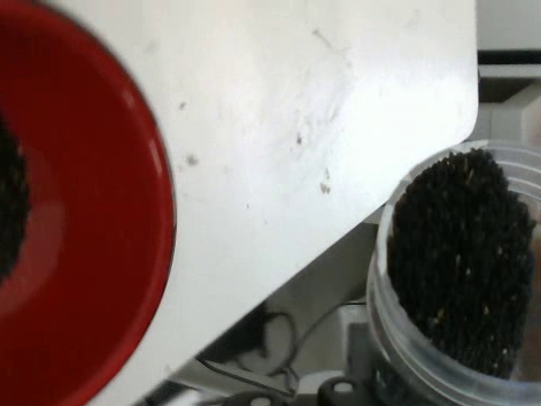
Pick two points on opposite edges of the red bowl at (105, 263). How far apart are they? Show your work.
Actual size: about 14.0 cm
Edges: (84, 30), (84, 404)
Apparent size = 404 - 30 = 374 px
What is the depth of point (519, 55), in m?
0.83
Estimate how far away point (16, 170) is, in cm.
28.9
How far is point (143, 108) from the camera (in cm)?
27.9
